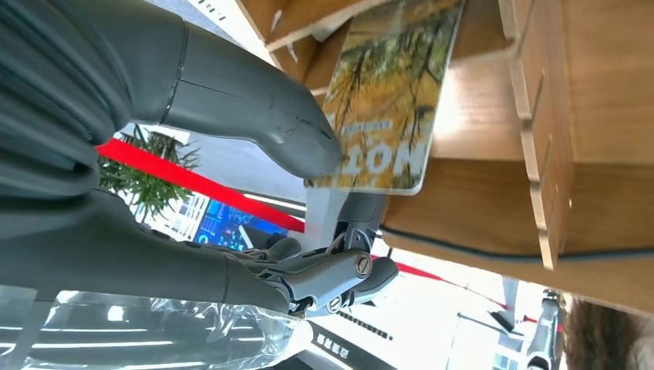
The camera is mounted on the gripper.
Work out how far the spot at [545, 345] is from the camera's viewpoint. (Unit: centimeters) About 141.6 cm.
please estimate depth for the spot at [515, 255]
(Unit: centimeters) About 15.9 cm.
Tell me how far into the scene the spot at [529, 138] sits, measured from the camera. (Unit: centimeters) About 10.3 cm.
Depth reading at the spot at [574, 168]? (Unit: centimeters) About 15.7 cm.
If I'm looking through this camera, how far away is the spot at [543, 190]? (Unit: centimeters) About 11.6 cm.
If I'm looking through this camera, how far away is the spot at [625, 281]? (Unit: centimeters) About 13.7 cm.
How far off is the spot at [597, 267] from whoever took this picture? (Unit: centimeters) About 14.3 cm.
